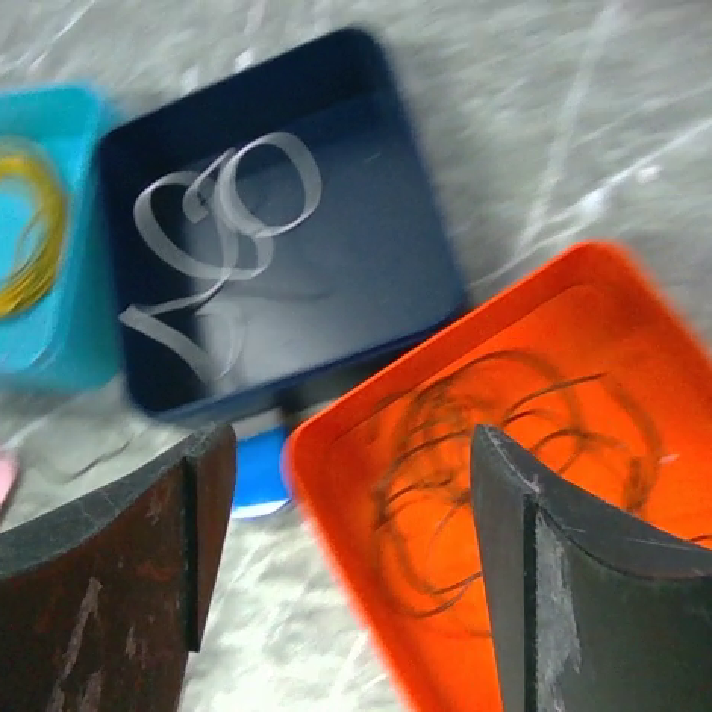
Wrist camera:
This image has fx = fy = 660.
Q: Horizontally, relative to the orange tray at (580,321), is the yellow coil left or right in the picture?
A: left B: right
A: A
Q: in this photo, which way does the navy tray at (358,291) have to slide to end up at the yellow coil: right or left?
A: right B: left
A: B
Q: If the gripper travels 30 centimeters the way it's pointing, do its fingertips stop short of the point level with the orange tray at (580,321)?
A: No B: Yes
A: A
Q: For reaching the yellow coil, does the orange tray at (580,321) go up or down in the picture?
A: down B: up
A: B
